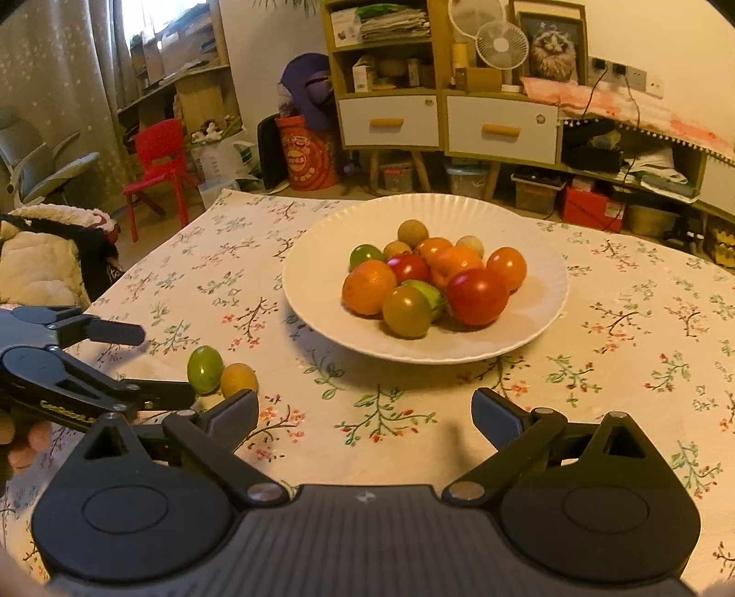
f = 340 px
Compare the point at (299, 53) with the point at (120, 429): which one is closer to the camera?
(1) the point at (120, 429) (2) the point at (299, 53)
Answer:
(1)
Which is more close to camera, the point at (246, 34) or the point at (423, 418)?
(1) the point at (423, 418) (2) the point at (246, 34)
Answer:
(1)
Tell me the distance between the camera and the point at (223, 382).
(1) 0.199 m (2) 0.332 m (3) 0.071 m (4) 0.119 m
Answer:
(1)
Estimate depth: the point at (97, 140).
(1) 1.440 m (2) 2.024 m
Answer:
(1)
What's the depth of the point at (418, 418) in this frame?
(1) 0.355 m (2) 0.095 m (3) 0.184 m
Answer:
(3)
